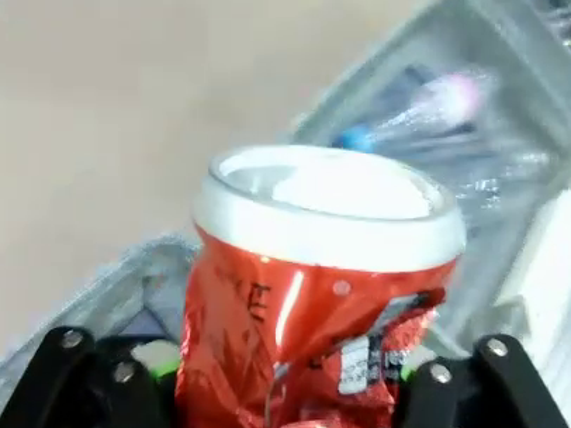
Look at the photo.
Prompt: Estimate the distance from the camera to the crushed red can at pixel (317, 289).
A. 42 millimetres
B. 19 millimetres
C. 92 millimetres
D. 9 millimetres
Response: C.

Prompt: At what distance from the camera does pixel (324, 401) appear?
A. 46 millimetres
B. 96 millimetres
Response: B.

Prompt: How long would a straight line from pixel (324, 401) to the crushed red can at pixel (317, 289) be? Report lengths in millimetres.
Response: 24 millimetres

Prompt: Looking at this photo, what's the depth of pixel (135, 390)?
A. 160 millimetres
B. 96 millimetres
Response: B.

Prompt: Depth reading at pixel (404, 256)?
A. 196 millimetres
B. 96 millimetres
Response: B.

